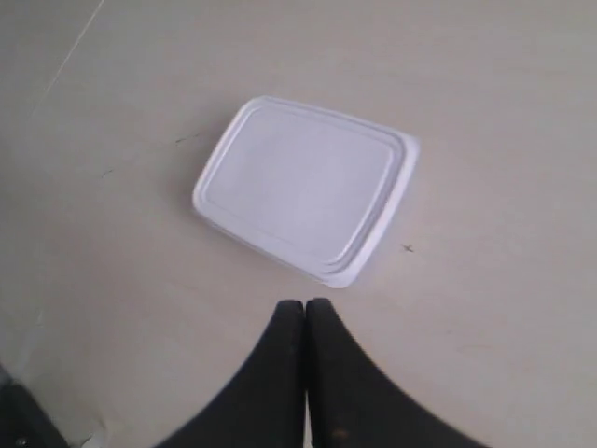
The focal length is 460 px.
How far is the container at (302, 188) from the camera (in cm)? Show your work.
Actual size ≈ 13.4 cm
Opposite edges: (267, 253), (339, 113)
Size in pixels = sqrt((339 - 267)^2 + (253 - 113)^2) = 157 px
Distance = focal length * actual size / size in pixels = 460 * 13.4 / 157 = 39.3 cm
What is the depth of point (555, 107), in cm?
37.5
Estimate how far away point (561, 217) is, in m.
0.34
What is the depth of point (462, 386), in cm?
32.9
